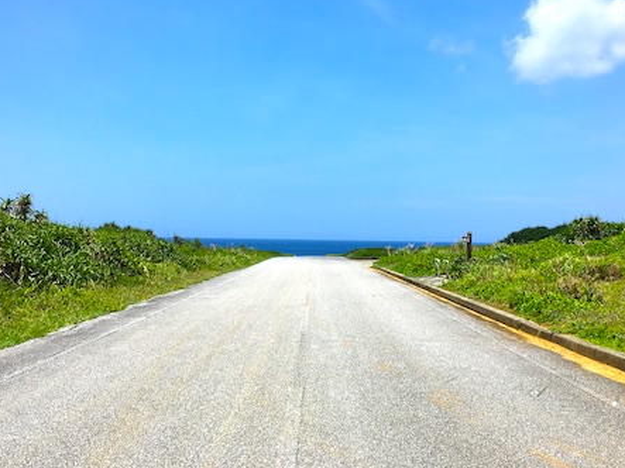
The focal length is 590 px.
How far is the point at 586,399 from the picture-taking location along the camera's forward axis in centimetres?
634

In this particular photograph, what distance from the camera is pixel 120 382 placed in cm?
688

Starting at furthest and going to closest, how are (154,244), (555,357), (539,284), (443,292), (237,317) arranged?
1. (154,244)
2. (443,292)
3. (539,284)
4. (237,317)
5. (555,357)

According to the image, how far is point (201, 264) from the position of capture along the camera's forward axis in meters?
31.8

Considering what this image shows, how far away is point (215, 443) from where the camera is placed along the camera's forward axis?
16.0 feet

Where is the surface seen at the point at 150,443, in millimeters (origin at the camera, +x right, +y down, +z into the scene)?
(-1318, 1708, 4904)

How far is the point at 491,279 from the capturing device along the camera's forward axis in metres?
16.6

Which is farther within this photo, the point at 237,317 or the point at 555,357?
the point at 237,317

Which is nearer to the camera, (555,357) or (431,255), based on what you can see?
(555,357)

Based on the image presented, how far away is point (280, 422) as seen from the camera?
5.39 m

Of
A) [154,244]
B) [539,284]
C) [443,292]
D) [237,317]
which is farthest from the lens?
[154,244]

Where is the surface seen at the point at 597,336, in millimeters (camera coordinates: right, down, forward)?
(4536, 1629, 9234)

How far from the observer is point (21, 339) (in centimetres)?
996

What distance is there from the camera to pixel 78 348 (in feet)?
29.6

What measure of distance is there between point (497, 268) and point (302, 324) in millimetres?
9435

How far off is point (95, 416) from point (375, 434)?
8.66 feet

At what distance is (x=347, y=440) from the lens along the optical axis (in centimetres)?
493

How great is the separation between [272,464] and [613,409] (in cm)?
373

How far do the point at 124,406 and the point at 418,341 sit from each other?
511 centimetres

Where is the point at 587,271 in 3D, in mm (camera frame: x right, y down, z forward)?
(7487, 1021, 15756)

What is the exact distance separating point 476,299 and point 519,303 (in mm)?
2227

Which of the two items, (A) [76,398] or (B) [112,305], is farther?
(B) [112,305]

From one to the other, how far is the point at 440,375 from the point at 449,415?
1603mm
